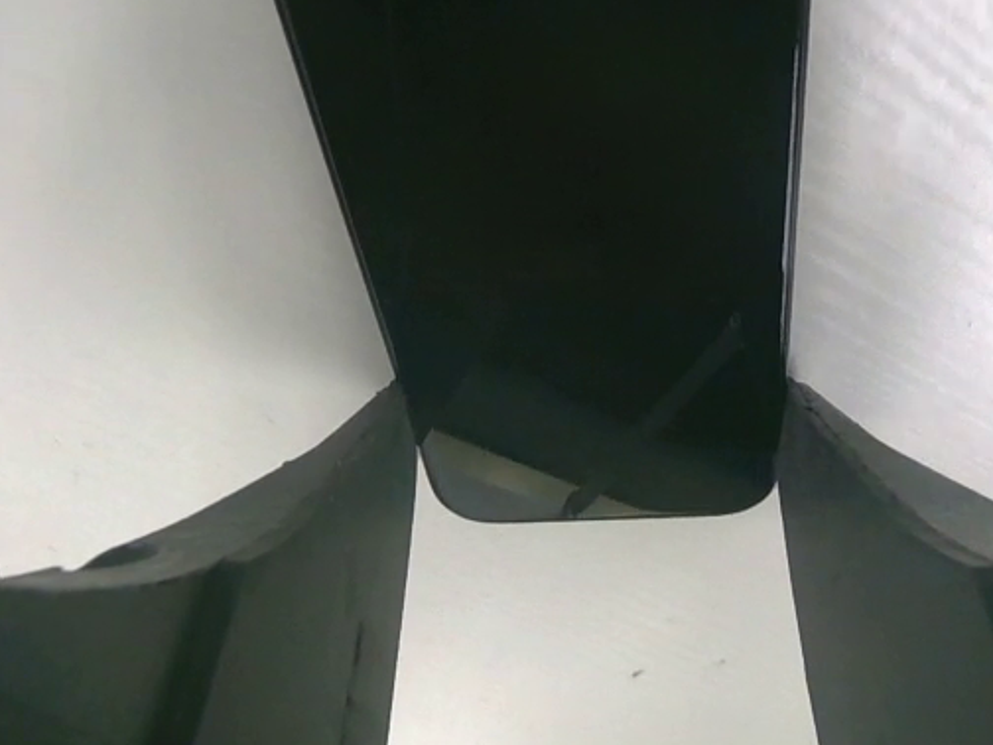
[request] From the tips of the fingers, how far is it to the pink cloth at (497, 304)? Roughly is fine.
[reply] Can't see any pink cloth.
[request] Any phone in view?
[reply] Yes.
